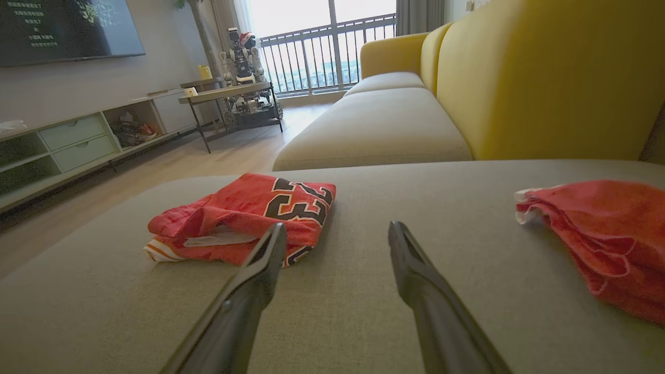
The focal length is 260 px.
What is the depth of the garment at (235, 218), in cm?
30.0
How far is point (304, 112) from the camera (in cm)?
325.1
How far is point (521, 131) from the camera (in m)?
0.537
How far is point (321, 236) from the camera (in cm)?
30.2
